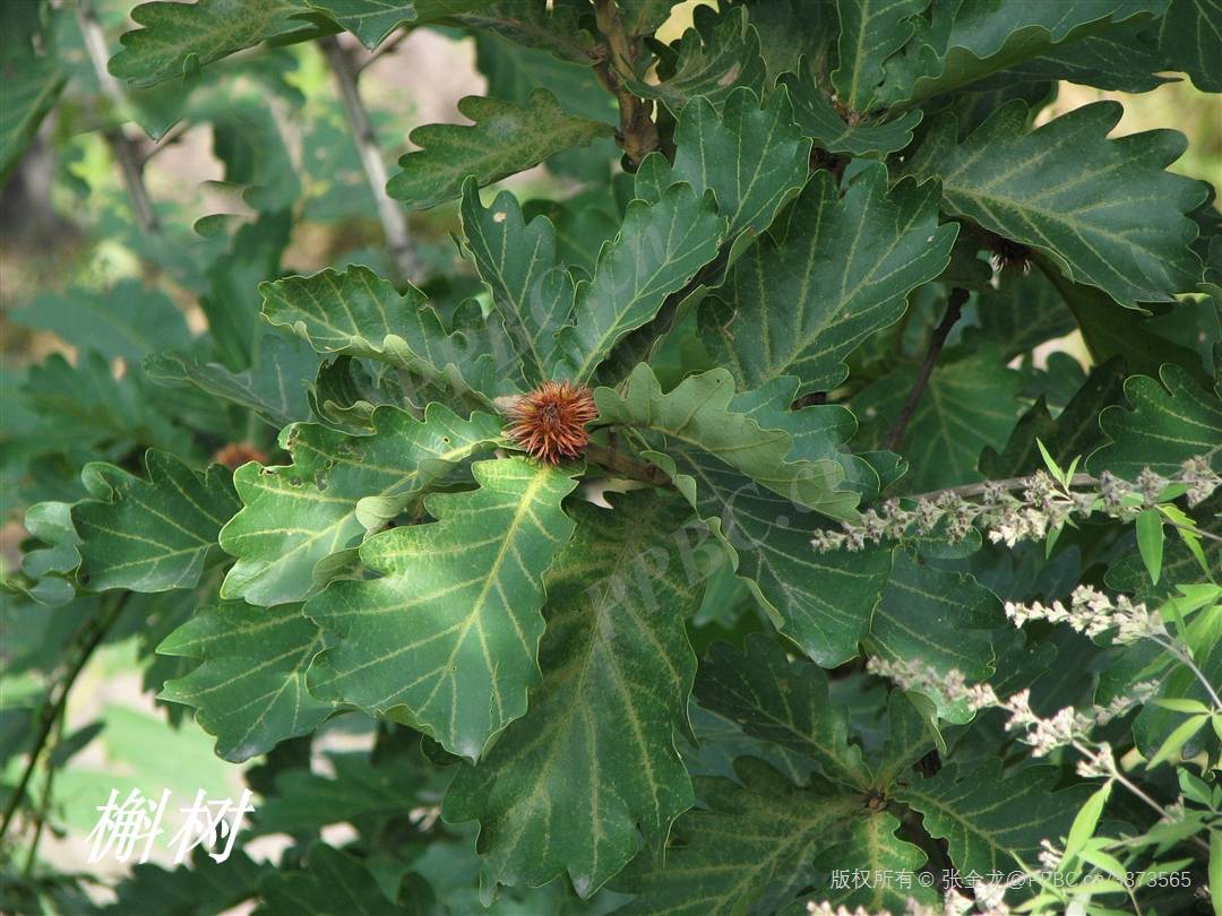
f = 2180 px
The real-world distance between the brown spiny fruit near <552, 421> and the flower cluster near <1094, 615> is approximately 0.227 m.
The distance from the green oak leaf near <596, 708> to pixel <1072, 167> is 0.319 m.
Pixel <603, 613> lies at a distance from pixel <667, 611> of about 0.026 m.
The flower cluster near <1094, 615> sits 0.812 m from the camera.
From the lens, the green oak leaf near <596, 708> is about 0.882 m away.
